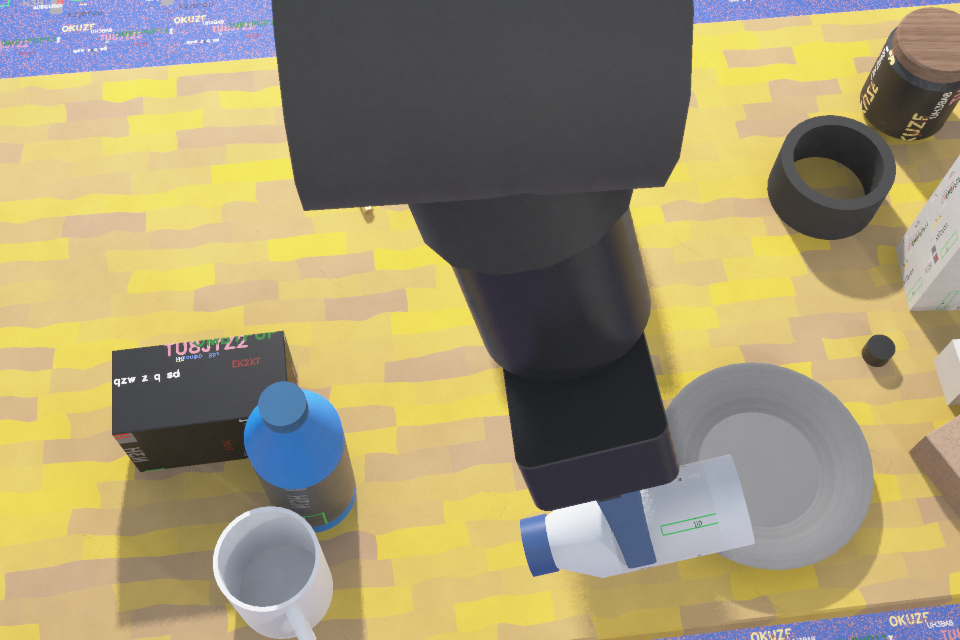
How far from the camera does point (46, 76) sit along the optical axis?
1029 mm

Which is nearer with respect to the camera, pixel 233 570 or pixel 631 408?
pixel 631 408

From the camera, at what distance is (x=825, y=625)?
151.1 centimetres

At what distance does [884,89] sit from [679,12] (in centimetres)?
74.0

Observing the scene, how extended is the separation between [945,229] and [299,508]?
0.531 meters

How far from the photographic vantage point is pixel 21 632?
0.806m

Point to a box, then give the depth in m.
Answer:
[193,397], 0.802 m

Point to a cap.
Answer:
[878,350]

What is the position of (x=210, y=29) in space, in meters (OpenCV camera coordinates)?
(-0.466, -0.503, 1.949)

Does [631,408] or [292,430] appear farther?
[292,430]

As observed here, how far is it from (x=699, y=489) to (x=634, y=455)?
149 millimetres

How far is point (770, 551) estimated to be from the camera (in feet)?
2.721

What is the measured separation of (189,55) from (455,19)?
5.666 ft

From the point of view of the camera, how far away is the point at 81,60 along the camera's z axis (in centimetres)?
191.3

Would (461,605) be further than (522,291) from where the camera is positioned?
Yes

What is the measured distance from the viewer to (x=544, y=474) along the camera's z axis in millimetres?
418

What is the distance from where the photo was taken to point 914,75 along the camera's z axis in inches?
37.32

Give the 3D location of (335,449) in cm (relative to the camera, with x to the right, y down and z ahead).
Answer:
(-9.5, 8.5, 74.2)

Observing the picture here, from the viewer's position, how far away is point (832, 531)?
83.6 centimetres
